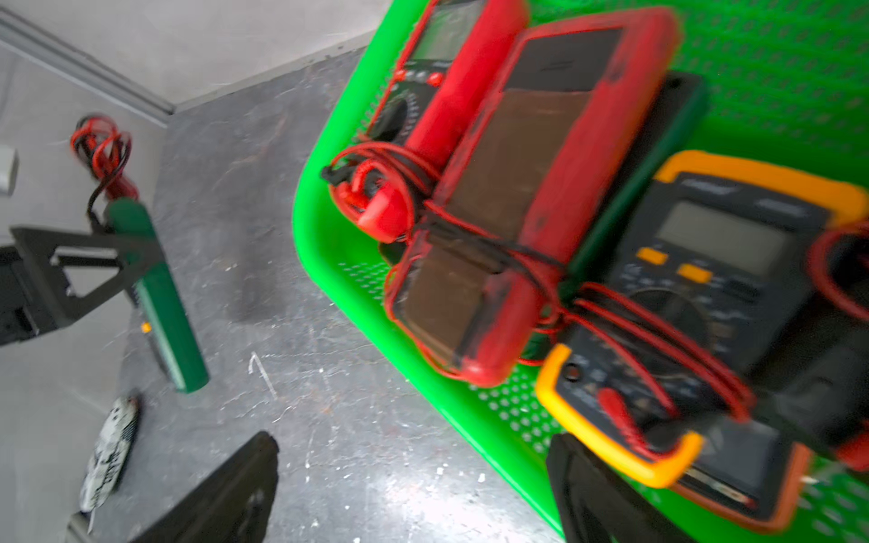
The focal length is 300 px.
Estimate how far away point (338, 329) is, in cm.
33.2
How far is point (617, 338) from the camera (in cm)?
13.7
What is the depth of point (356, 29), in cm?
38.6
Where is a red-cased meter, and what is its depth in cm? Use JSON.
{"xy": [532, 168], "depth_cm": 15.0}
